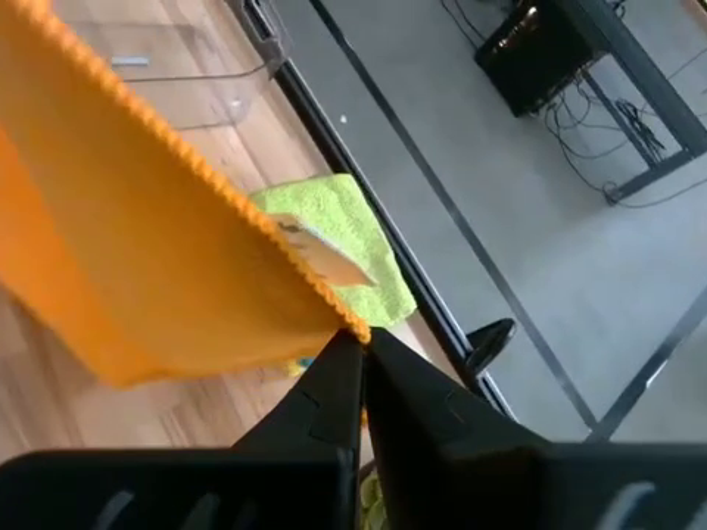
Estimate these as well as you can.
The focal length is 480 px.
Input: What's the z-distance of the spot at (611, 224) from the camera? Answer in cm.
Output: approx. 278.6 cm
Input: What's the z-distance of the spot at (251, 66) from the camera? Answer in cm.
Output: approx. 59.2 cm
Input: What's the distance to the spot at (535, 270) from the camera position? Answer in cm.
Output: approx. 225.5 cm
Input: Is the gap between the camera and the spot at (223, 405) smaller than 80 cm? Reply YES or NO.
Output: YES
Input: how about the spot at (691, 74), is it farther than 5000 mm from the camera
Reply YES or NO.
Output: NO
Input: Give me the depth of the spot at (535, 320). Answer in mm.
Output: approx. 2118 mm
